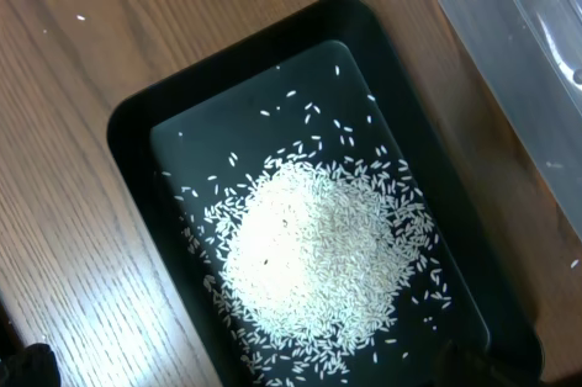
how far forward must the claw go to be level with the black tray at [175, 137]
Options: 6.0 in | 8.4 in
8.4 in
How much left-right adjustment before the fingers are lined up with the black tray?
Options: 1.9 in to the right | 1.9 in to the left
1.9 in to the left
